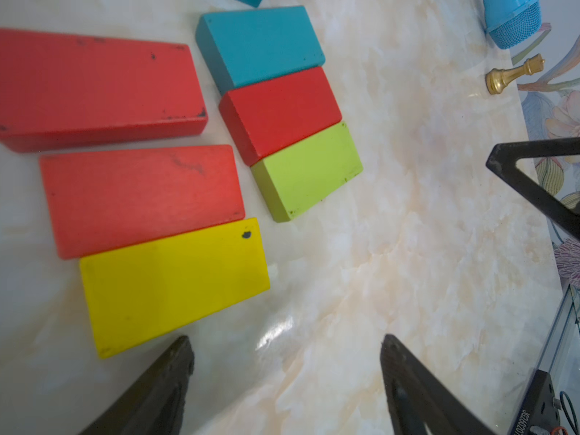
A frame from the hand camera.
- Along the tool's pointing axis, how far past the tip is the green brick at column 297, row 175? Measure in inches. No need to be exact. Leave out the unit.
= 2
- If the gripper were to line up with the teal brick at column 256, row 46, would it shift left or right?
= left
- Before grasping, in my camera's picture, do I need to go up or down to point straight at the green brick at column 297, row 175?
= up
- Please estimate how far the teal brick at column 256, row 46 lies ahead of the gripper tips along its pointing axis. Measure in inches. No need to be exact. Leave out the unit.
= 3
- In the wrist camera's image, what's the vertical gap between the teal brick at column 256, row 46 and the gripper's pointing direction? Measure in inches. No need to be exact.
= up: 4
